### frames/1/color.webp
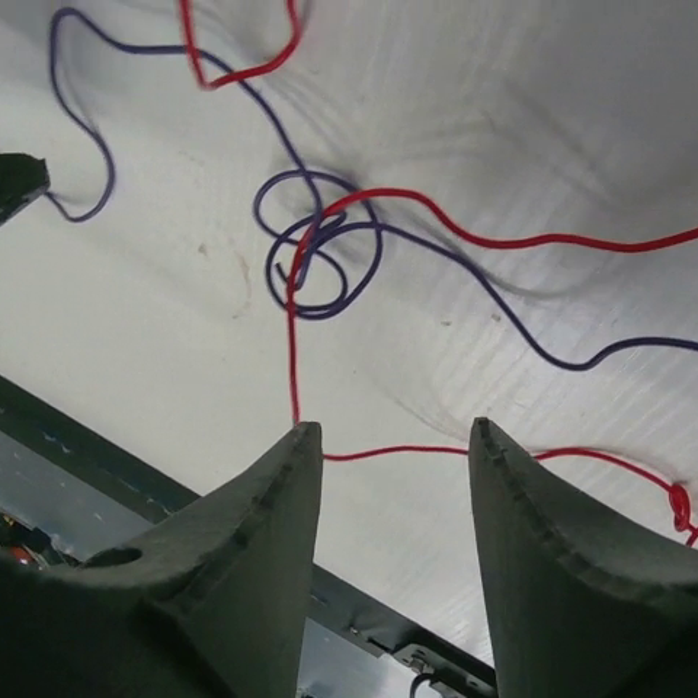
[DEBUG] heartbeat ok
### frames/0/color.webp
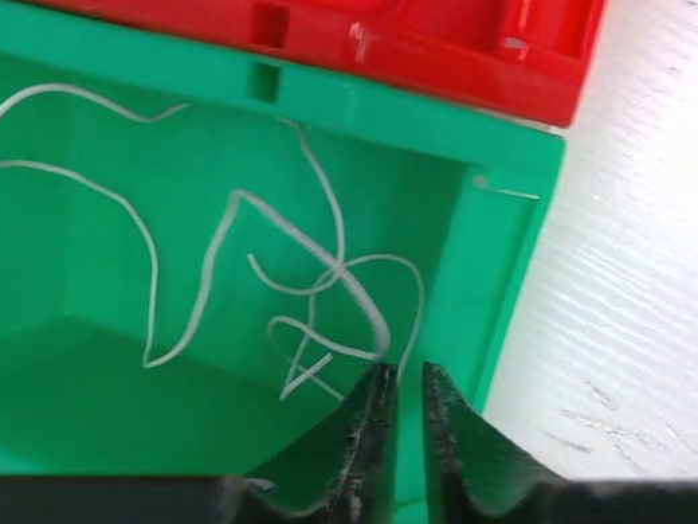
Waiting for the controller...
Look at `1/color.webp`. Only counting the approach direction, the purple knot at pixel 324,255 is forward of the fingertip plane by 5.6 cm.
